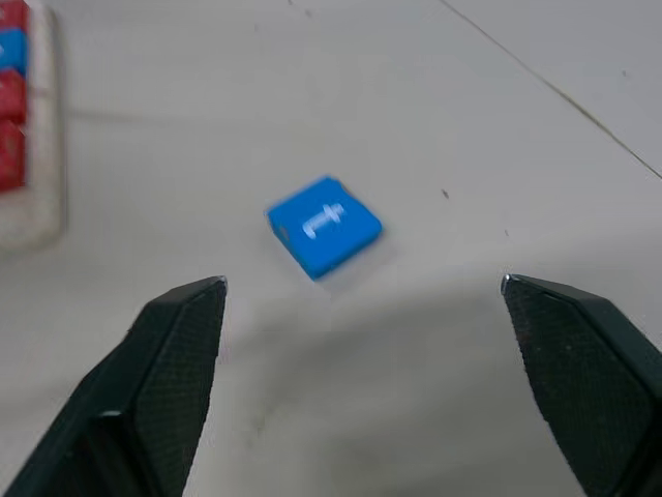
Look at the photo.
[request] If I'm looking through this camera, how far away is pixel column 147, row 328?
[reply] 68 millimetres.
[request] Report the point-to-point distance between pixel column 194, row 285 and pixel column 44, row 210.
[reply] Somewhere around 105 millimetres.
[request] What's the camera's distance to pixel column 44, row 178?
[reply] About 165 millimetres from the camera.
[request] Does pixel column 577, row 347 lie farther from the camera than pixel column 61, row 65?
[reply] no
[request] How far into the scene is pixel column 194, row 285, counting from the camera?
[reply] Somewhere near 92 millimetres.
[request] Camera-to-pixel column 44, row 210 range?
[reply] Maybe 156 millimetres.
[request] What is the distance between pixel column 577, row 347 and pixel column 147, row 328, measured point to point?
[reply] My estimate is 75 millimetres.
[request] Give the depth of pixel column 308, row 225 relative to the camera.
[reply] That's 140 millimetres.
